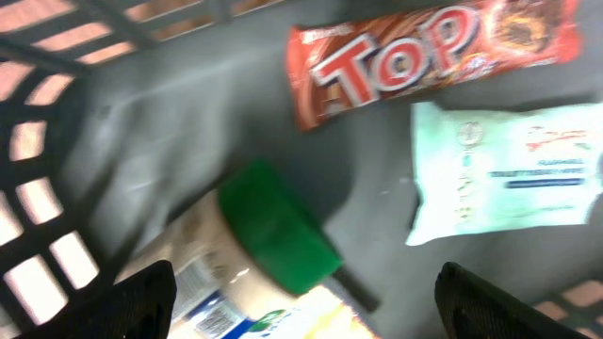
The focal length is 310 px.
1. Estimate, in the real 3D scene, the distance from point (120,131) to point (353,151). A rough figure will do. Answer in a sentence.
In the real scene, point (120,131) and point (353,151) are separated by 5 inches, point to point.
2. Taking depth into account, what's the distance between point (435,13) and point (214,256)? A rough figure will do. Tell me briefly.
The estimated distance from point (214,256) to point (435,13) is 6 inches.
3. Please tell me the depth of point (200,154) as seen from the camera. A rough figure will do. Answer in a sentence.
As far as I can tell, point (200,154) is 7 inches from the camera.
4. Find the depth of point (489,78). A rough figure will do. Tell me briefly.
Point (489,78) sits 7 inches from the camera.
